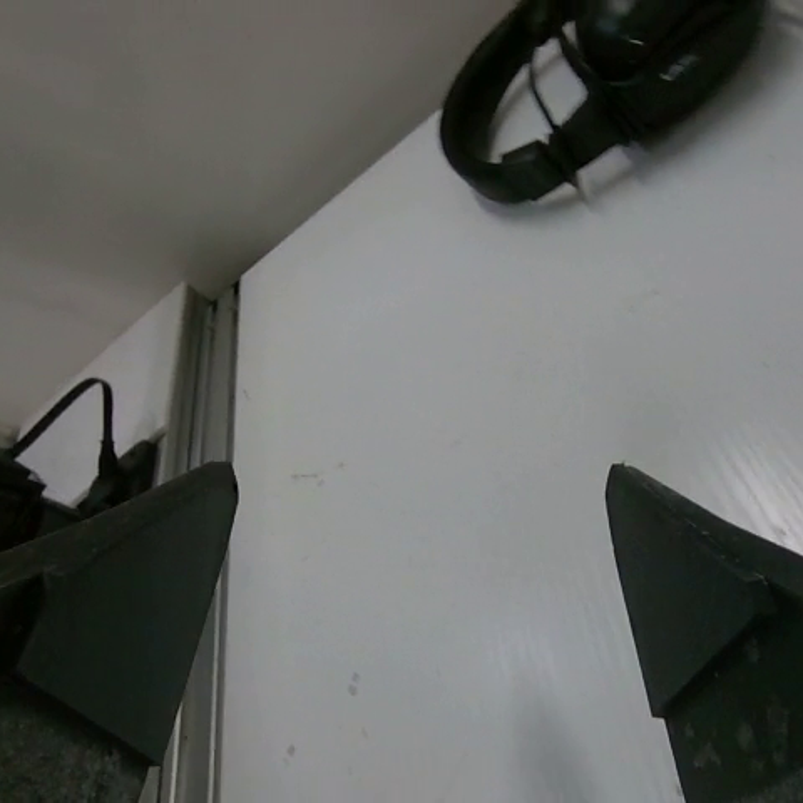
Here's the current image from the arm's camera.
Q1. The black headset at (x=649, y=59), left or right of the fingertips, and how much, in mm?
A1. The off-center distance of the black headset at (x=649, y=59) from the gripper centerline is 97 mm to the right.

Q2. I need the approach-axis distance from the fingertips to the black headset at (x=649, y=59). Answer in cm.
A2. The approach-axis offset between the TCP and the black headset at (x=649, y=59) is 22.3 cm.

